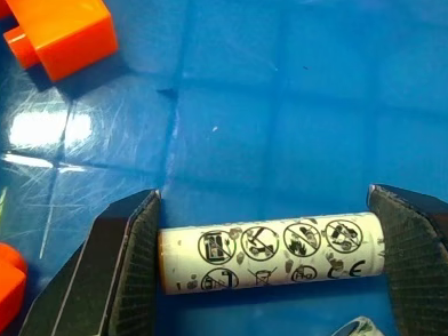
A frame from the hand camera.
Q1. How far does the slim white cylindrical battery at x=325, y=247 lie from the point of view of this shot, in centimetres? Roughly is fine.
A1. That's 9 centimetres.

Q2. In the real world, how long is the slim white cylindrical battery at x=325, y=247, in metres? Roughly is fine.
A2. Looks like 0.05 metres.

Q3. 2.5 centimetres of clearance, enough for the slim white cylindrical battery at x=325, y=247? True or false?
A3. True

